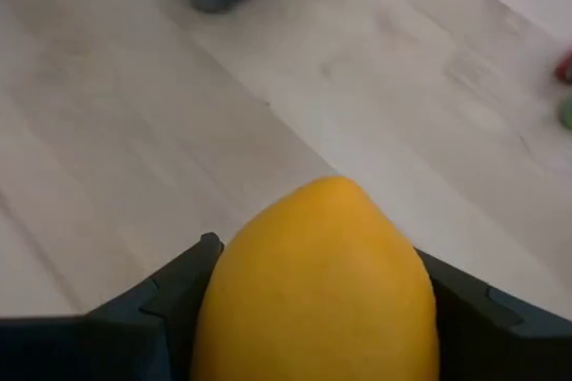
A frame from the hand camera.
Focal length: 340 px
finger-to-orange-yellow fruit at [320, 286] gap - 0.045 metres
